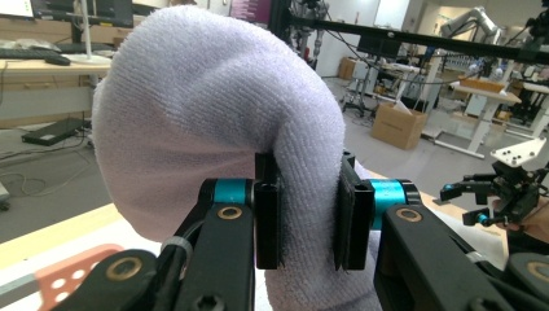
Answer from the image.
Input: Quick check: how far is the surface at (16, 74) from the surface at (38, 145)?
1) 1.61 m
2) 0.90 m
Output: 2) 0.90 m
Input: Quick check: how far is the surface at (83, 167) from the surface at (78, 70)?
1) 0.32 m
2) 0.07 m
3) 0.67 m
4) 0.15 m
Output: 3) 0.67 m
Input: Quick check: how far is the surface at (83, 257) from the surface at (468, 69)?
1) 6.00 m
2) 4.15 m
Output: 2) 4.15 m
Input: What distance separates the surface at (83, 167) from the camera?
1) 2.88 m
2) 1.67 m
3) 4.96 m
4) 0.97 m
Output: 2) 1.67 m
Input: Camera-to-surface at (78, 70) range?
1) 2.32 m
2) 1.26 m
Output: 2) 1.26 m
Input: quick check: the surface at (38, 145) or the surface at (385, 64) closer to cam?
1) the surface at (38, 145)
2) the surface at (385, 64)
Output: 1) the surface at (38, 145)
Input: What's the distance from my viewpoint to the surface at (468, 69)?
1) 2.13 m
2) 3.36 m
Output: 2) 3.36 m
